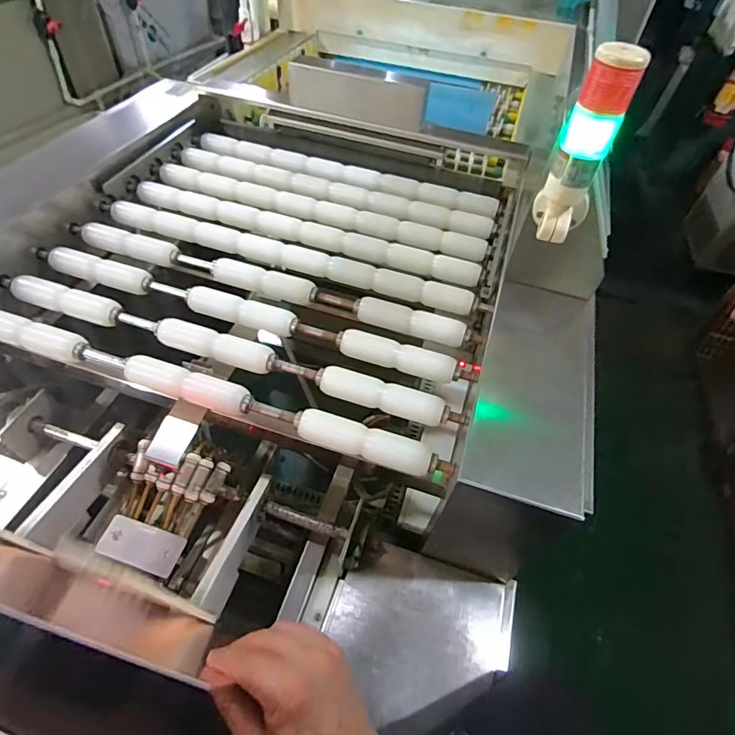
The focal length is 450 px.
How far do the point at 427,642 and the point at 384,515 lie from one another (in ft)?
0.793

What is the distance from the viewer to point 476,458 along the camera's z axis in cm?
52.2

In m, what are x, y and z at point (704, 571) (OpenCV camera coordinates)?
(1.171, 0.709, 1.541)

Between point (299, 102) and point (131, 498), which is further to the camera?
point (299, 102)

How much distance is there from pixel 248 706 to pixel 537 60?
164.2 cm

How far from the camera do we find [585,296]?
698 mm

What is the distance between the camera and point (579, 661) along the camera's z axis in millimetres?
1332

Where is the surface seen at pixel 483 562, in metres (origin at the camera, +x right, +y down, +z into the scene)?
(0.182, 0.307, 0.701)

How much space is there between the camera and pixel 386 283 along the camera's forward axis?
81.2 cm

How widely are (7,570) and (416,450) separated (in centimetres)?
54.4

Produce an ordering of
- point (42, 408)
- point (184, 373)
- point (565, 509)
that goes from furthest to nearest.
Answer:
point (42, 408) → point (184, 373) → point (565, 509)

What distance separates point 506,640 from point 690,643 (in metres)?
1.241

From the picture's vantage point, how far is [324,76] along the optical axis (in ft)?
3.157

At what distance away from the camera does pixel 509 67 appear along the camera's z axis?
4.548 ft

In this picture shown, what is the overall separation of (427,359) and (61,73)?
256.7 cm

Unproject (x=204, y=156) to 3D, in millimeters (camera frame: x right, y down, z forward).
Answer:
(-372, -481, 1034)

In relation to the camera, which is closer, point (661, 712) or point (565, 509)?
point (565, 509)

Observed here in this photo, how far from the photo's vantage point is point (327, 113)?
1022 millimetres

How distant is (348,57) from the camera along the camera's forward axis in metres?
1.528

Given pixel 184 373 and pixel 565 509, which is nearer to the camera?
pixel 565 509

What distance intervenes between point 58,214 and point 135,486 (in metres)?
0.526

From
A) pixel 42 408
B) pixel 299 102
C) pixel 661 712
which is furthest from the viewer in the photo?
pixel 661 712

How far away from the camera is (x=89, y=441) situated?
0.757 m
